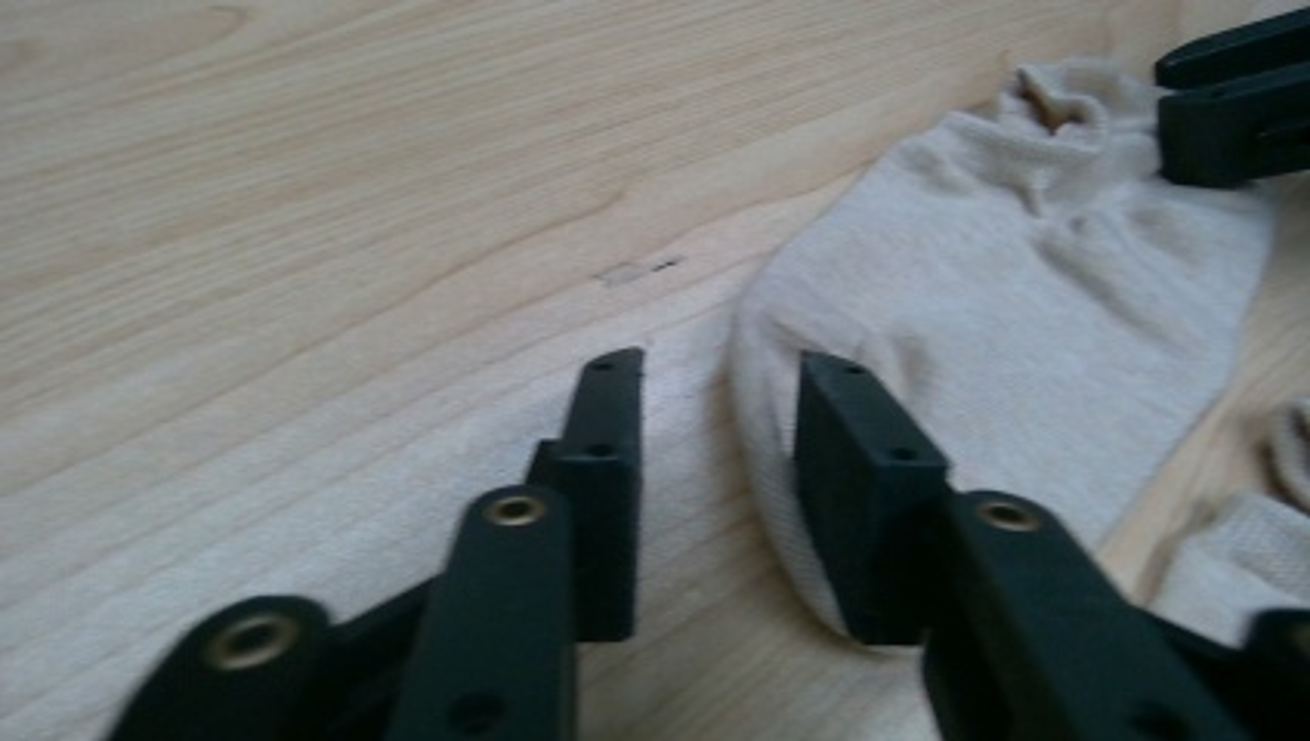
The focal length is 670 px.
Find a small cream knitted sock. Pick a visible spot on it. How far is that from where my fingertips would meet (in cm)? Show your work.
Where the fingertips would meet: at (712, 415), depth ≈ 11.4 cm
Small cream knitted sock: at (1030, 279), depth ≈ 13.7 cm
Forward = object depth - fingertip depth = 13.7 - 11.4 = 2.3 cm
Right of the fingertips ≈ 6.7 cm
Down from the fingertips ≈ -2.6 cm
Total distance = √(forward² + right² + down²) = √(2.3² + 6.7² + (-2.6)²) = 7.5 cm
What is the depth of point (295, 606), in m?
0.061
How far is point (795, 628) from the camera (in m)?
0.102
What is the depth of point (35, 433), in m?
0.102
